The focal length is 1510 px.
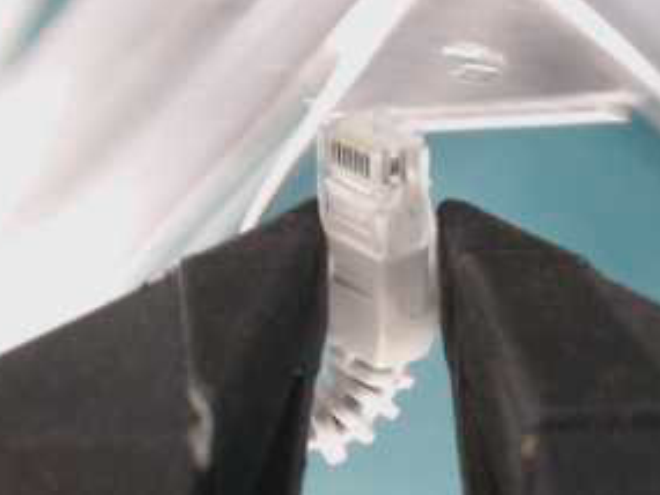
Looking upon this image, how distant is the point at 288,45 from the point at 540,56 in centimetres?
3.2

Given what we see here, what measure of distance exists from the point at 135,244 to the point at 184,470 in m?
0.110

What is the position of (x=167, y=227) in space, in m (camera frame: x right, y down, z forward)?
(-0.020, -0.002, 0.190)

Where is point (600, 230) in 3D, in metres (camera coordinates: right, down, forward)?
(0.037, -0.002, 0.204)

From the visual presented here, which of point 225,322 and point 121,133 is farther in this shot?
point 121,133

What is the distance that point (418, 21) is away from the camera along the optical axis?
0.188 meters

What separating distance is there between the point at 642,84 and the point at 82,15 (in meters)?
0.070

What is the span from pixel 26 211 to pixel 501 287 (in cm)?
9.1

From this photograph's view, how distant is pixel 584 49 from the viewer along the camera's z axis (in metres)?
0.184

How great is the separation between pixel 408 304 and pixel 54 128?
58 millimetres

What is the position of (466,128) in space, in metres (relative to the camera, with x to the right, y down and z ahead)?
(0.019, -0.016, 0.205)

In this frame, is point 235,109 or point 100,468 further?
point 235,109

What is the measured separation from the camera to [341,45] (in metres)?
0.188

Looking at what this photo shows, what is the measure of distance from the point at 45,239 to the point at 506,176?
2.44 inches

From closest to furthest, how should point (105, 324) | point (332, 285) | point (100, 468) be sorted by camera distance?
1. point (100, 468)
2. point (105, 324)
3. point (332, 285)

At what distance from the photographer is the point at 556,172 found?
20.4 centimetres

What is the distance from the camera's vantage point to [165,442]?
0.086 meters

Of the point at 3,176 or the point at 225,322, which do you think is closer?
the point at 225,322

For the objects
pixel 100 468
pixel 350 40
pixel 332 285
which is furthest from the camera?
pixel 350 40

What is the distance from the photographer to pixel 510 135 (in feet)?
0.672

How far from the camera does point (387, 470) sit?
0.691ft

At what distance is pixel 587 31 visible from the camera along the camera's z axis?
18.2cm

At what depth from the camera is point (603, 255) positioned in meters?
0.204
